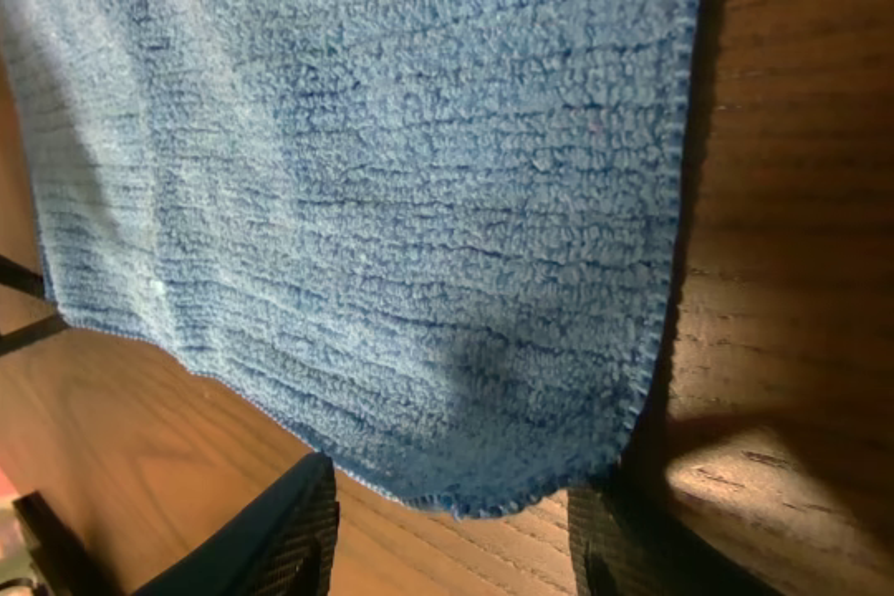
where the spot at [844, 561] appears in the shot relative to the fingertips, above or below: below
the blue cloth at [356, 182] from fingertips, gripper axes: left: 1.9 centimetres / up: 4.7 centimetres / forward: 3.7 centimetres
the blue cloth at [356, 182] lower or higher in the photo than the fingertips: higher
